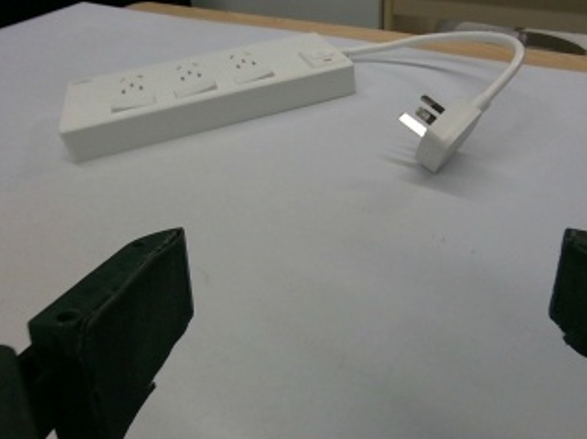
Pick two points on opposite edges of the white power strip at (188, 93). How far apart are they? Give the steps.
Actual span ≈ 20.7 cm
Edges: (60, 125), (341, 55)
Span in pixels = sqrt((341 - 60)^2 + (125 - 55)^2) = 290 px
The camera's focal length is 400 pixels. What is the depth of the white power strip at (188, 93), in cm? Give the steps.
Distance from the camera = focal length * actual span / span in pixels = 400 * 20.7 / 290 = 28.6 cm
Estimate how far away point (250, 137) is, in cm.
28.5
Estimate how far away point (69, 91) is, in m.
0.305
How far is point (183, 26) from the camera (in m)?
0.482
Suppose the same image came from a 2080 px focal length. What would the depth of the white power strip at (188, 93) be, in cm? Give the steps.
Distance from the camera = focal length * actual span / span in pixels = 2080 * 20.7 / 290 = 148.5 cm
